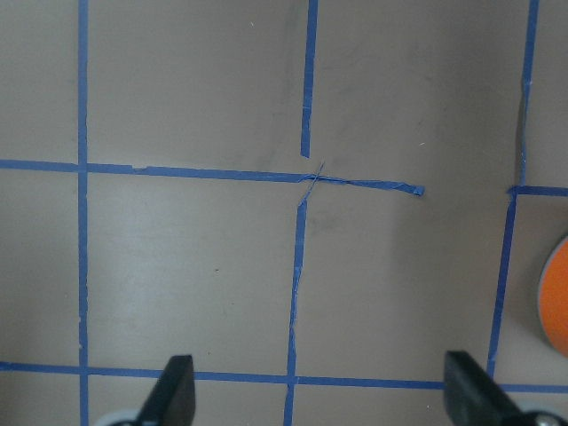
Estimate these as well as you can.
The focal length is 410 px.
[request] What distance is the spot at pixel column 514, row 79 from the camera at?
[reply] 44.7 centimetres.
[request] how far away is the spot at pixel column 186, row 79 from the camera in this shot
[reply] I'd estimate 44.4 centimetres.
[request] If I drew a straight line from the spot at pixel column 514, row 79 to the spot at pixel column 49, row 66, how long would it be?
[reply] About 50.3 centimetres, straight-line.
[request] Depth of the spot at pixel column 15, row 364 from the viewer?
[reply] That's 48.4 centimetres.
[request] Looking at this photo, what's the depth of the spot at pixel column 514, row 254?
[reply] It's roughly 47.2 centimetres from the lens.
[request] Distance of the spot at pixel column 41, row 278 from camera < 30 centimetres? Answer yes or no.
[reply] No
